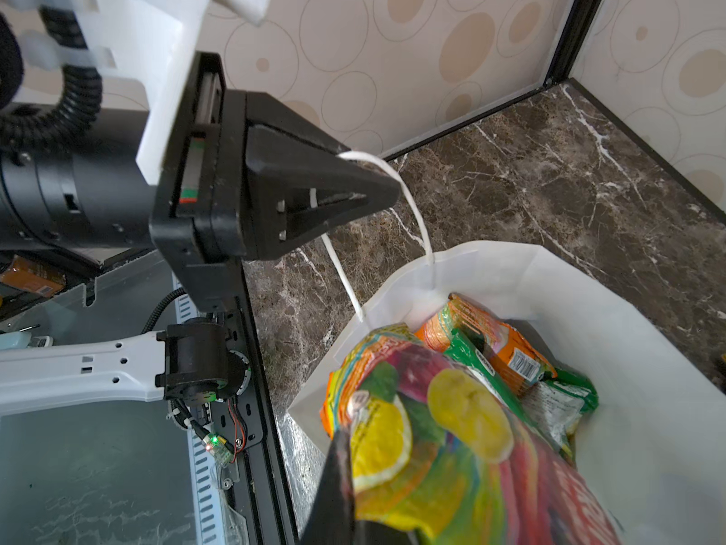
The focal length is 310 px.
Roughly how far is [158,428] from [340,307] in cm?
32.6

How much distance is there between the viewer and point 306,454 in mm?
417

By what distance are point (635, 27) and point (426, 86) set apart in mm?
329

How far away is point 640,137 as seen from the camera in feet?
1.792

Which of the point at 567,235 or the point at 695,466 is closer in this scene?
the point at 695,466

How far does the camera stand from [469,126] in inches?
23.48

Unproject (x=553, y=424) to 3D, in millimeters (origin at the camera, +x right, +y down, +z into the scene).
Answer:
(163, 122, 266)

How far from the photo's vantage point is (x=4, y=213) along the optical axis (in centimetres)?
11.2

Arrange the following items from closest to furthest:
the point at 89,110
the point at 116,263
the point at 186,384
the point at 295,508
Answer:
the point at 89,110 < the point at 186,384 < the point at 295,508 < the point at 116,263

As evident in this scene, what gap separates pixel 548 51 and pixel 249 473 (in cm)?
87.1

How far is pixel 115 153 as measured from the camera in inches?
4.54

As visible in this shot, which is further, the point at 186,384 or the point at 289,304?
the point at 289,304

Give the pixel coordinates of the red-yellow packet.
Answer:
(462,438)

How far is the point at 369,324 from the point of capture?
0.717ft

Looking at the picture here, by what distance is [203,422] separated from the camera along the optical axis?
17.54 inches

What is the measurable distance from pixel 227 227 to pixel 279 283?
437 mm

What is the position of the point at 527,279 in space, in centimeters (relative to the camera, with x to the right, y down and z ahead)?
(12.7, 0.5, 23.9)

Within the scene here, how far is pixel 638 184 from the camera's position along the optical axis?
1.631 ft
